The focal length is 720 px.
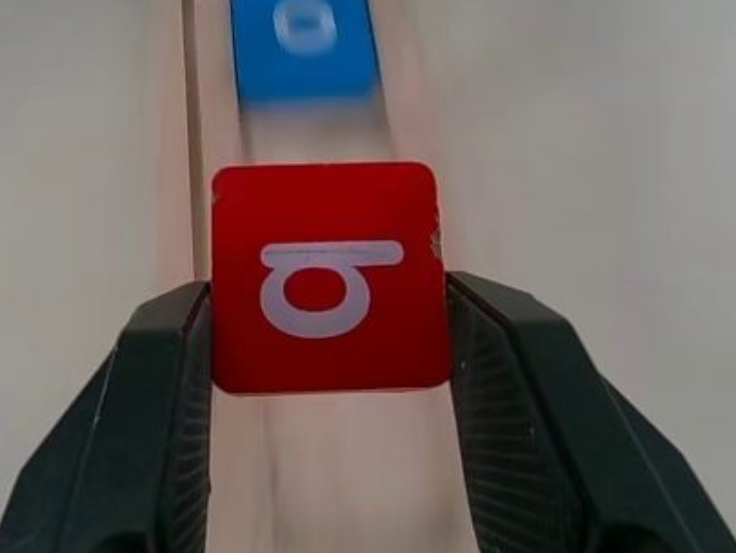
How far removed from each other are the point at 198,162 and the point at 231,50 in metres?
0.030

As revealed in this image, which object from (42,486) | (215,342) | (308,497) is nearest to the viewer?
(42,486)

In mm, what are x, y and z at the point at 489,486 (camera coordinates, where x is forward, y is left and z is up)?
(82, -13, -23)

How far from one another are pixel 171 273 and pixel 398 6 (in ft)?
0.285

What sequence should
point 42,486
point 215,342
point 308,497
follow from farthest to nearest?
point 308,497 → point 215,342 → point 42,486

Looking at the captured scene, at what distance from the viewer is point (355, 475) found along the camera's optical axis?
5.23 inches

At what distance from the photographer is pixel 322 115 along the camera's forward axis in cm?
16.0

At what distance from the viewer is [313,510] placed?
129 millimetres

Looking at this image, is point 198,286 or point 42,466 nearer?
point 42,466

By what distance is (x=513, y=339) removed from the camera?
0.076m

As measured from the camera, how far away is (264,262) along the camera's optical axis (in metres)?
0.098

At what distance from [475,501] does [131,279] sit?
3.28 inches

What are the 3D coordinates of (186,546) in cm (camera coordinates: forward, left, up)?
(6.8, 1.7, -2.6)

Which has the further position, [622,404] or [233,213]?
[233,213]

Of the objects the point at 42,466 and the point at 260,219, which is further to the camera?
the point at 260,219

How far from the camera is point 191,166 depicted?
0.151 meters

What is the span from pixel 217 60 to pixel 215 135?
20mm

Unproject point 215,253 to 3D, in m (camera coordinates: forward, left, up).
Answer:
(0.097, 0.021, 0.003)

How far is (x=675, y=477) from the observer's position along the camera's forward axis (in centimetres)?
6.5

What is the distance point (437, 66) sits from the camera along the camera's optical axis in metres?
0.170

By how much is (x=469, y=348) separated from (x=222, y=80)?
98 mm

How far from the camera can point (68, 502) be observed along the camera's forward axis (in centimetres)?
5.9

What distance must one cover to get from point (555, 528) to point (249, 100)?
116 mm
